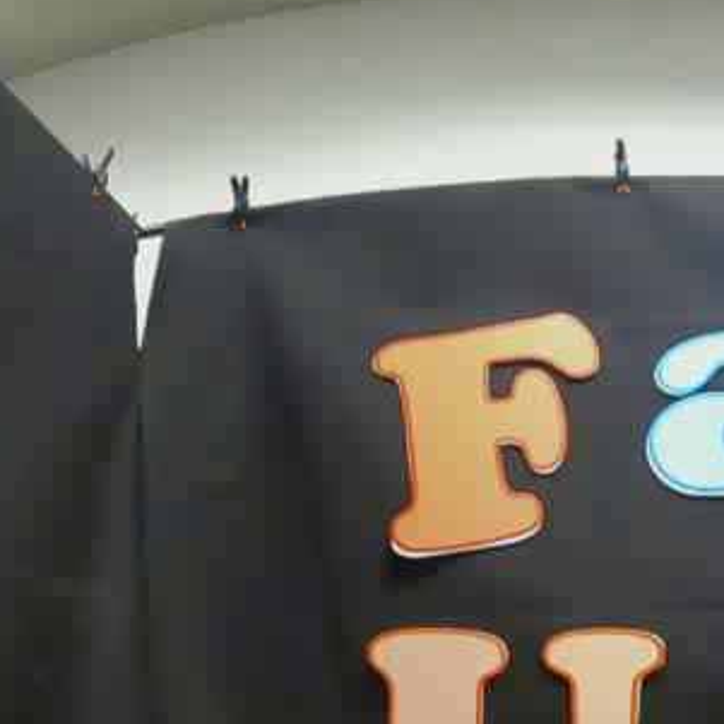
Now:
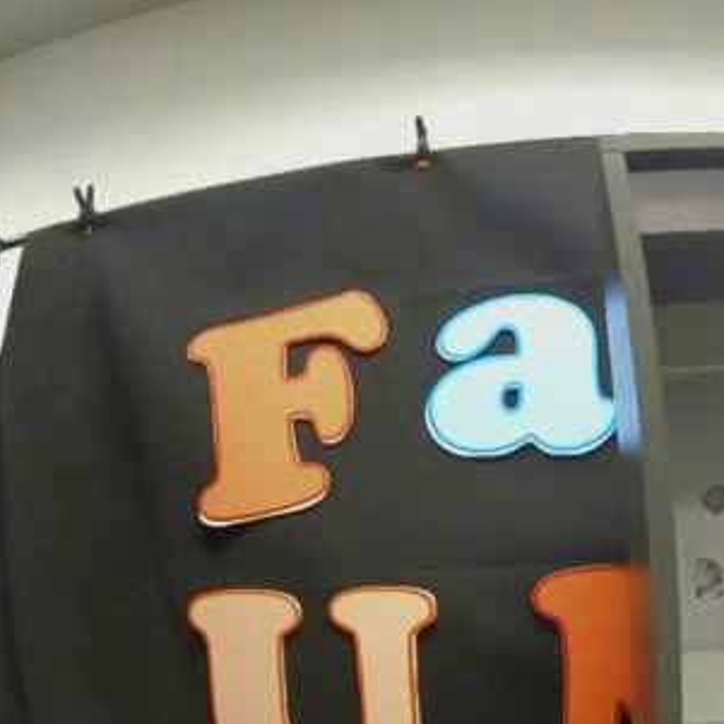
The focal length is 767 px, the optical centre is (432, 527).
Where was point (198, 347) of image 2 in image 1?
[386, 360]
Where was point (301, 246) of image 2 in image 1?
[496, 262]
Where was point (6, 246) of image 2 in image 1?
[145, 234]
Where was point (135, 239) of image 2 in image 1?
[300, 239]
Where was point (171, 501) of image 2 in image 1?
[348, 527]
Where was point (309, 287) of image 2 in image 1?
[508, 305]
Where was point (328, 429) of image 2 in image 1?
[540, 457]
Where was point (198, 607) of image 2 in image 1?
[382, 646]
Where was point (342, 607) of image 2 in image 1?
[558, 650]
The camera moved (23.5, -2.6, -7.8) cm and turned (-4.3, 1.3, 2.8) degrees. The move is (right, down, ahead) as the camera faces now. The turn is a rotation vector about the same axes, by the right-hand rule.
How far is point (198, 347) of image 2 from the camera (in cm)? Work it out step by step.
Same point in image 1: (386, 360)
Lens distortion: too large to triangulate
Estimated depth: about 102.1 cm
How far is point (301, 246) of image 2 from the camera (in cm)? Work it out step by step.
Same point in image 1: (496, 262)
Lens distortion: too large to triangulate
Estimated depth: about 102.5 cm
